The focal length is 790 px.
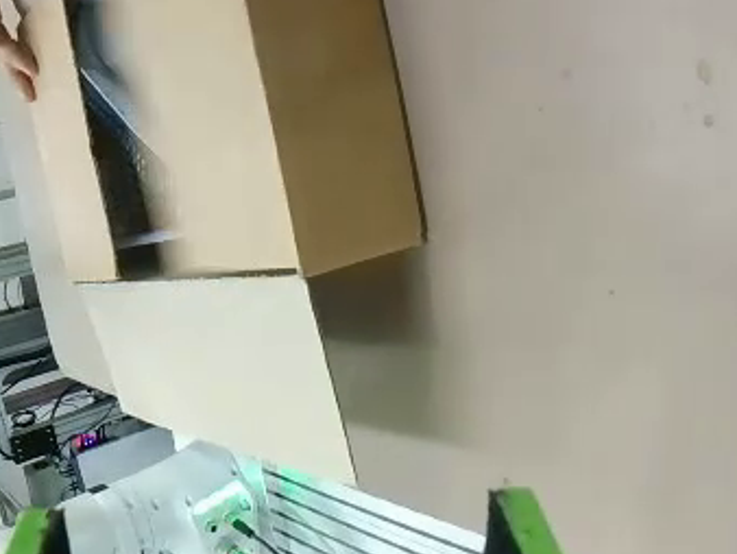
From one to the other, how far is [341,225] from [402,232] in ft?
0.16

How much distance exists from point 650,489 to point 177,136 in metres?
0.35

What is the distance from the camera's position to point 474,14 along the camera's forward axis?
1.379ft

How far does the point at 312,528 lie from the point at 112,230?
509 mm

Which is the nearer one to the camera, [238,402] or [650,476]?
[650,476]

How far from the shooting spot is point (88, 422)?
2458 millimetres

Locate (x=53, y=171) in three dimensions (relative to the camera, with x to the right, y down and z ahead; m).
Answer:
(-0.275, -0.095, 0.654)

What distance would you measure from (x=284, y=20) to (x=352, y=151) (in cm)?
8.3

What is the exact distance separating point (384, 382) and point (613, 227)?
8.78 inches

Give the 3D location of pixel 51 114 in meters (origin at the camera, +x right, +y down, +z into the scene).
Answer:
(-0.269, -0.142, 0.631)

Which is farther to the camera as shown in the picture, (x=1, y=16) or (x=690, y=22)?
(x=1, y=16)

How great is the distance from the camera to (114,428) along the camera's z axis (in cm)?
263.4

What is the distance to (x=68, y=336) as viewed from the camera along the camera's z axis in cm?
102.3

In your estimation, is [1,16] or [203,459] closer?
[1,16]

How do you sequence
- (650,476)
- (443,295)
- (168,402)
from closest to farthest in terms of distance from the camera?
(650,476) → (443,295) → (168,402)

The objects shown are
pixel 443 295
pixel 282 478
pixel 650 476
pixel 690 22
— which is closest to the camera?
pixel 690 22

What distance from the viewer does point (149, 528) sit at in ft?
3.08

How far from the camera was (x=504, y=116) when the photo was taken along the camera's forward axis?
0.42 metres

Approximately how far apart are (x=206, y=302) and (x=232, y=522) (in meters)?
0.57

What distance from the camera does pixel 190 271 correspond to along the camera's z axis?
52.2 centimetres

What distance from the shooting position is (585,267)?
411mm

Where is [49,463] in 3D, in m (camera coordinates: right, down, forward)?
(-1.050, 0.624, 2.428)

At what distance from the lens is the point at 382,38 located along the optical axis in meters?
0.46
